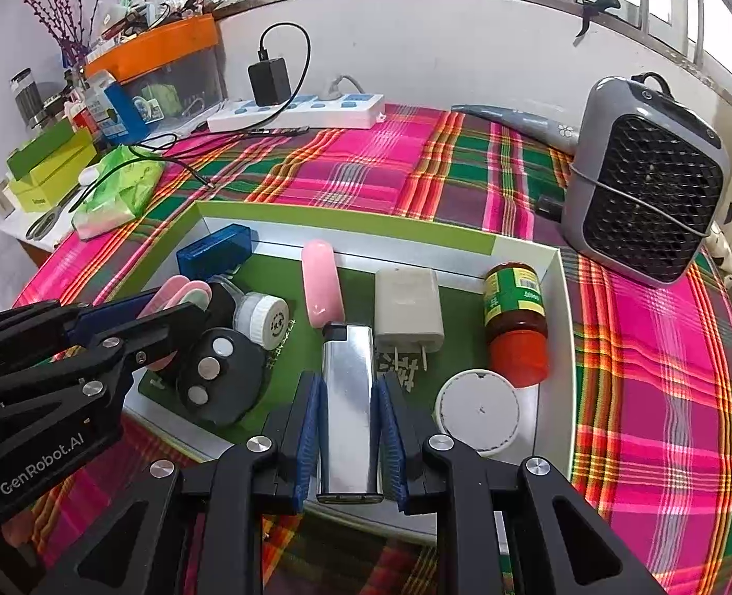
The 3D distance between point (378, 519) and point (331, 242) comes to 15.3cm.
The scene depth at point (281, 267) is 19.9cm.
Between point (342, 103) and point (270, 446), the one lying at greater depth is point (342, 103).
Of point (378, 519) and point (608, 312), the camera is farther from point (608, 312).
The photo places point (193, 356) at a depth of 13.3cm.
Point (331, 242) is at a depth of 19.3cm.
